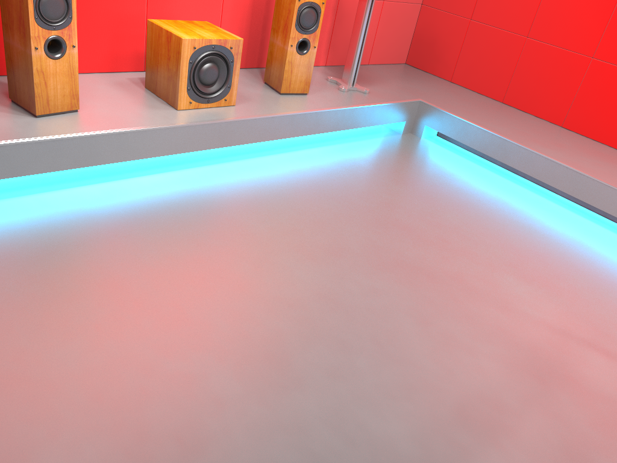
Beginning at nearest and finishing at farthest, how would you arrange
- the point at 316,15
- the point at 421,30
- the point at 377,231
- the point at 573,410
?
the point at 573,410 < the point at 377,231 < the point at 316,15 < the point at 421,30

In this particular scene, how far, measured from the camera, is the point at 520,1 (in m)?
3.91

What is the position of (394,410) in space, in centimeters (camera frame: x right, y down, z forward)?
(26, 54, 162)

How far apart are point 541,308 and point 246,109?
179 centimetres

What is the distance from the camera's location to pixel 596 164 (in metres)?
3.28

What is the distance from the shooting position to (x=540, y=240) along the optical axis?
2.80 metres

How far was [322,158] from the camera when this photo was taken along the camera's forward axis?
10.5ft

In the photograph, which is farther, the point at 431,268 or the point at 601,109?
the point at 601,109

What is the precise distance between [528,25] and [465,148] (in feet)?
3.39

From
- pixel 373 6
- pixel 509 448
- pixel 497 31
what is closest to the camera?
pixel 509 448

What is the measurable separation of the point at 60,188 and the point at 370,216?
144 centimetres

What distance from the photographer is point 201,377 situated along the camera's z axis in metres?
1.59

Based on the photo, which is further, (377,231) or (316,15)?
(316,15)

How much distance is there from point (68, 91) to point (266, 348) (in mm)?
1512

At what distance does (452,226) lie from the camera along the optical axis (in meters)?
2.75

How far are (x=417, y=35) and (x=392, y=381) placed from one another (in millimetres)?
3677

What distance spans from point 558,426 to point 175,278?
1382mm

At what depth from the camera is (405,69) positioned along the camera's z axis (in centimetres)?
458

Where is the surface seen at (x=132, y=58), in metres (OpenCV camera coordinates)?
(-1.01, -0.99, 3.07)

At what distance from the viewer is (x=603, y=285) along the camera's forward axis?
2.52 m

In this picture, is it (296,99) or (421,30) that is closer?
(296,99)

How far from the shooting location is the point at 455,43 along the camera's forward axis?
4.36 metres

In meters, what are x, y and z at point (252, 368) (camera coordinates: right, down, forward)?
(-0.17, 0.42, 1.66)
